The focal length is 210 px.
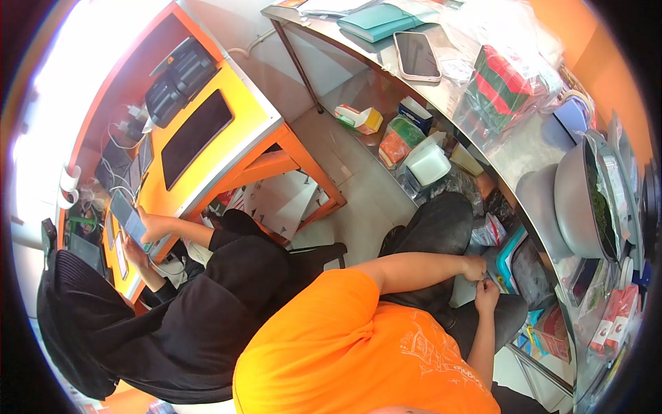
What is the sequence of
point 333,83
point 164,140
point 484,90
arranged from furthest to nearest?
1. point 333,83
2. point 164,140
3. point 484,90

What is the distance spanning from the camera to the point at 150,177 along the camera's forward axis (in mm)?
437

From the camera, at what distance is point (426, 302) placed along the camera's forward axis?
45.3 cm

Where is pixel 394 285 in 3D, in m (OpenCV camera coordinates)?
(0.128, 0.159, 0.418)

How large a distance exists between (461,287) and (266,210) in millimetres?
1131

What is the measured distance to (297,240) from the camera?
1.240 metres

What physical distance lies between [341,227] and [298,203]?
38.2 cm

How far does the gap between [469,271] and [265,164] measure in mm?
585

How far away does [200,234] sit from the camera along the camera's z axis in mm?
381

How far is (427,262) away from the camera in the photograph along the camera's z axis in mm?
448

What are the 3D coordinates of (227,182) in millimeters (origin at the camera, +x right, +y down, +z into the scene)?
(-236, -60, 421)

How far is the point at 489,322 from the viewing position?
15.54 inches

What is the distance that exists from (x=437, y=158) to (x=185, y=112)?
3.252ft

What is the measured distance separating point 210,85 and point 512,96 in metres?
0.702

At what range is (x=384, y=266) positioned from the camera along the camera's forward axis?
413mm

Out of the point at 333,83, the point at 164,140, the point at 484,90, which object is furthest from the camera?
the point at 333,83

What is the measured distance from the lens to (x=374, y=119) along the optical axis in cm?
99.4

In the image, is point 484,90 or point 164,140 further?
point 164,140

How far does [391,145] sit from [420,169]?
0.610 feet

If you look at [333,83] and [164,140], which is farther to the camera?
[333,83]

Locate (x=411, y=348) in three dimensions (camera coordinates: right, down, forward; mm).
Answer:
(107, 192, 233)

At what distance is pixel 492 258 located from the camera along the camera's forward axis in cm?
78.6
